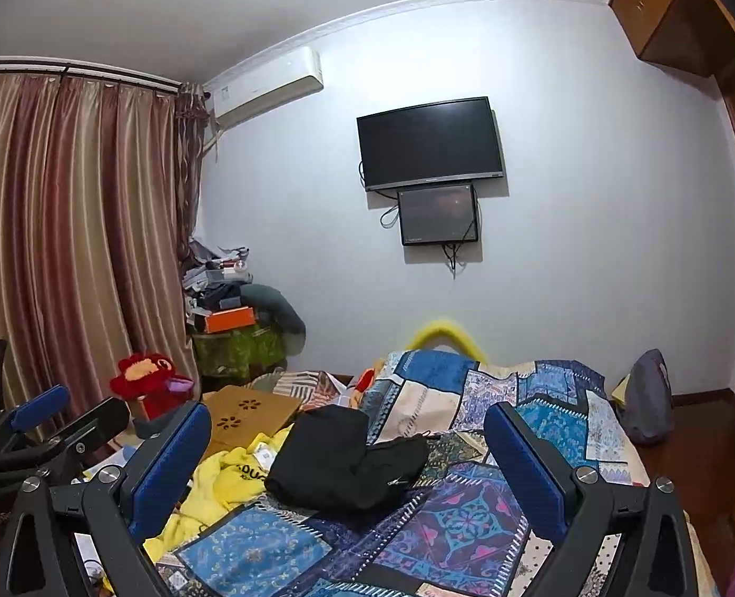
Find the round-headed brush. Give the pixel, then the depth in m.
This image doesn't seem to have a round-headed brush in it.
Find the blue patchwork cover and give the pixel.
[260, 551]
